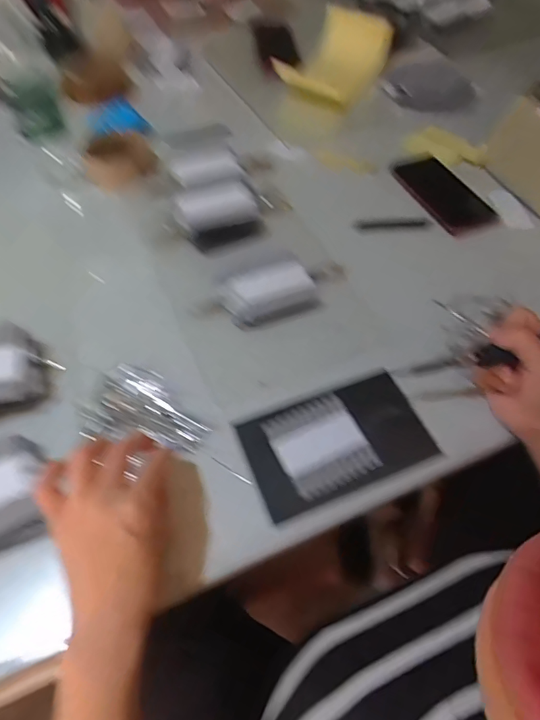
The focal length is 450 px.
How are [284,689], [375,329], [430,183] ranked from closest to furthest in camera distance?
[284,689] → [375,329] → [430,183]

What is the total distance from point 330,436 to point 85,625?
0.242 m

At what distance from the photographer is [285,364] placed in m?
0.466

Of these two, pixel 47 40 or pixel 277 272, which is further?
pixel 47 40

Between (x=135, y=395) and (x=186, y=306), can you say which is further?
(x=186, y=306)

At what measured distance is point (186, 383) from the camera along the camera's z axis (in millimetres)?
452

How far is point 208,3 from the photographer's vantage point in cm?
104.2

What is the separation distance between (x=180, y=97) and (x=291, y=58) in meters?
0.275

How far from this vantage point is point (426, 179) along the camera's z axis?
65.8 cm

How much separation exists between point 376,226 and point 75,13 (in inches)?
28.29

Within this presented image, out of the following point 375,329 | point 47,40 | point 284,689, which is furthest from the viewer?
point 47,40

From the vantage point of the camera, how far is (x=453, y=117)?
0.731 m

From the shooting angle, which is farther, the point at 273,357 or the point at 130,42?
the point at 130,42

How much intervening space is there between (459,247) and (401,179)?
0.151m

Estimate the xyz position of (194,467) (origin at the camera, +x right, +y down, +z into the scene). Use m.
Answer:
(-0.069, 0.098, 0.407)

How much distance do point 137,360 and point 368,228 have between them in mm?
343

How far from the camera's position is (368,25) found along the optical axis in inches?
32.98

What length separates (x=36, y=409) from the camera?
0.425 m

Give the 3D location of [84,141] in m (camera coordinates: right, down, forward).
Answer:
(-0.281, -0.331, 0.689)

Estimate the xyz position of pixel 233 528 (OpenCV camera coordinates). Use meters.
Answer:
(-0.031, 0.143, 0.379)

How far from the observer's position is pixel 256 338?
1.579 feet

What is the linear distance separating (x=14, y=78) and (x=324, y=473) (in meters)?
0.564

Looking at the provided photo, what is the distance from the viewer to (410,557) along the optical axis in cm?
77.5
